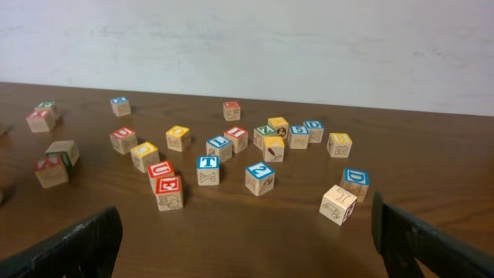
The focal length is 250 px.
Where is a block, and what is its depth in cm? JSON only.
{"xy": [338, 199], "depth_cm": 29.8}
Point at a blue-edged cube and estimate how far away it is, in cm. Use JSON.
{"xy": [208, 162], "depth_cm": 34.8}
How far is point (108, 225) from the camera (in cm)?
8.4
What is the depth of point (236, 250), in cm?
27.1
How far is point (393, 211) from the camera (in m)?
0.09
